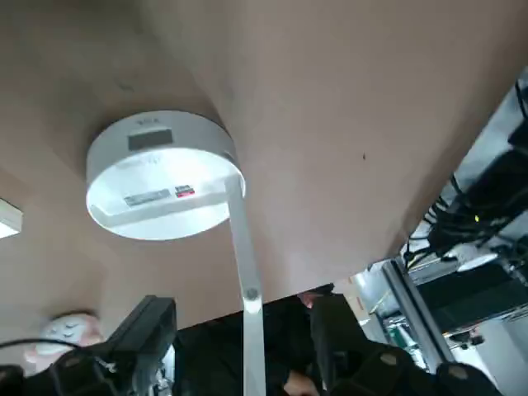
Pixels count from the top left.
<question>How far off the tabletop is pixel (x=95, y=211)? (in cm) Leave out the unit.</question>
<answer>3.4</answer>
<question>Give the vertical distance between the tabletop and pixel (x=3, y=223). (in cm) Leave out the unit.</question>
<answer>1.8</answer>
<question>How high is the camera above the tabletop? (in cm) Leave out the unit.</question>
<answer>18.4</answer>
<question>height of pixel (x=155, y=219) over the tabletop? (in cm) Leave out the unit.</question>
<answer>3.6</answer>
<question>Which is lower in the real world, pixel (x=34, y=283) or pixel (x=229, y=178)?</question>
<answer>pixel (x=34, y=283)</answer>
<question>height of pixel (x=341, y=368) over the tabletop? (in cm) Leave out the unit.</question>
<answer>18.1</answer>
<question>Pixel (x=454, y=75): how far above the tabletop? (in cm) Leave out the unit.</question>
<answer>0.0</answer>
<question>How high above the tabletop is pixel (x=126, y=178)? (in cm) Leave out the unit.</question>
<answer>3.6</answer>
